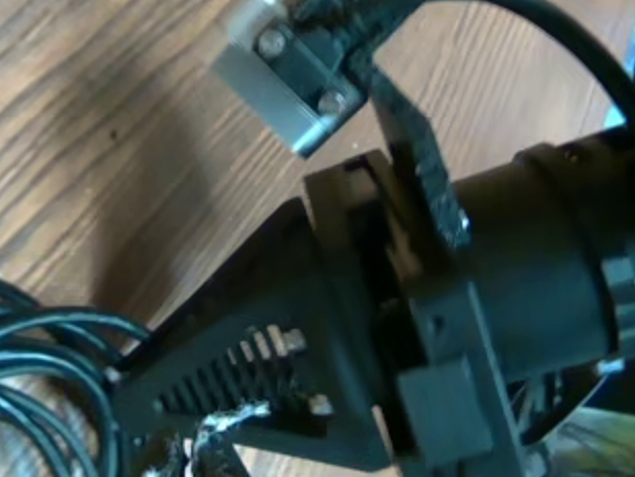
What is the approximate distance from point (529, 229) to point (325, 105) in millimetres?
59

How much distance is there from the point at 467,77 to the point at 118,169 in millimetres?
297

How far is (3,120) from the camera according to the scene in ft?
0.596

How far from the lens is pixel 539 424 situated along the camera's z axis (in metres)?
0.384

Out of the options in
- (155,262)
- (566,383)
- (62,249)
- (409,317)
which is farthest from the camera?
(566,383)

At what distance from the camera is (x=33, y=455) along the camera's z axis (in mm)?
194

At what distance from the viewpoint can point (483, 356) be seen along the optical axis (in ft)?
0.502

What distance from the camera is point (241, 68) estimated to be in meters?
0.154

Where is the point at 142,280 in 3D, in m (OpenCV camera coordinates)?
(-0.062, 0.015, 0.229)

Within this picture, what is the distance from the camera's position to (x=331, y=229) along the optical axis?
0.574 feet

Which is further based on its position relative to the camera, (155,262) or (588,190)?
(155,262)

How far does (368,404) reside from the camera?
0.578ft

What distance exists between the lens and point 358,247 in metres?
0.170

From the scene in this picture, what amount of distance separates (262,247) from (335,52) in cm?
6.4

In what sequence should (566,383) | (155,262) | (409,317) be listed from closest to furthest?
(409,317), (155,262), (566,383)

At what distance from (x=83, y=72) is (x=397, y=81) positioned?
21.0 centimetres

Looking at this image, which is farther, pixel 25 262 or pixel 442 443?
pixel 25 262

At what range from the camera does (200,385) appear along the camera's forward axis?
190 mm

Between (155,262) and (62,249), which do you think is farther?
(155,262)

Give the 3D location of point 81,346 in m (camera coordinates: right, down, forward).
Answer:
(-0.070, 0.032, 0.190)

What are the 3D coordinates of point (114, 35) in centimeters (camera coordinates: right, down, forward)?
(-6.8, -6.8, 21.5)

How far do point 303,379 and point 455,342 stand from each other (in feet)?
0.158

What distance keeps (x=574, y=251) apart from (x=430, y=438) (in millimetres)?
57
